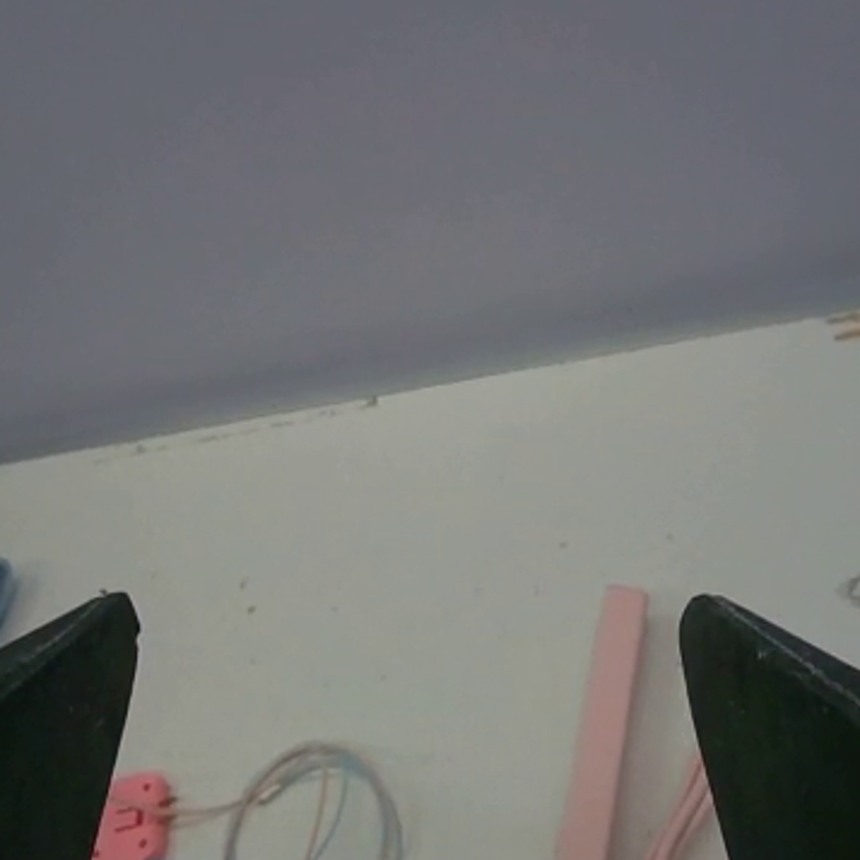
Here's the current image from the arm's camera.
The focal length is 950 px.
- Relative to the gripper, is the pink power strip located at (581, 853) on the left?
- No.
- Along the tool's pointing axis, how far past the tip is the pink power strip located at (581, 853) in metres?
- Still 0.102m.
